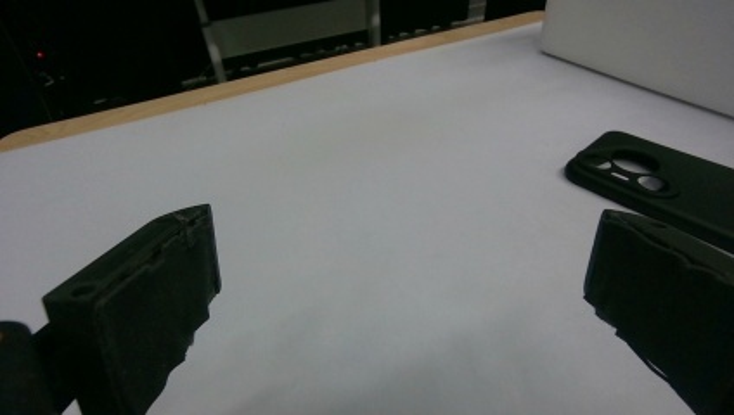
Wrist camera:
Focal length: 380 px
Question: i need the depth for the black phone at x=658, y=182
Tell me briefly.
Answer: About 0.239 meters from the camera.

Question: How far does point x=153, y=102 lie from the point of view of this shot? Answer in a sentence.
Answer: The camera is 0.426 meters from point x=153, y=102.

Question: Measure point x=435, y=170 to the black phone at x=658, y=182, straight line. Answer in a sentence.
Answer: It comes to 0.142 meters.

Question: Point x=620, y=161 is how far from the camera? Tell me briefly.
Answer: Around 0.262 meters.

